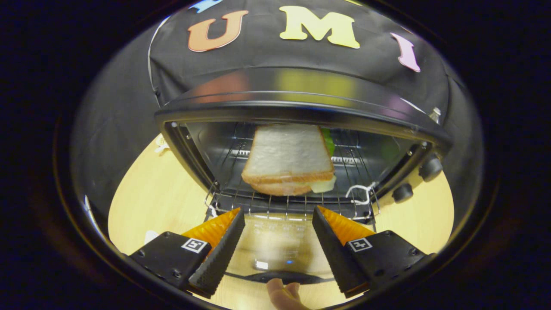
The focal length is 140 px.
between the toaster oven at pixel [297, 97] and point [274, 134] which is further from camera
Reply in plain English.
Point [274, 134] is deeper.
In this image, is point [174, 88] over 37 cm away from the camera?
Yep.
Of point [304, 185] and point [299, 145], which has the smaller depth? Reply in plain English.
Pretty sure it's point [304, 185].
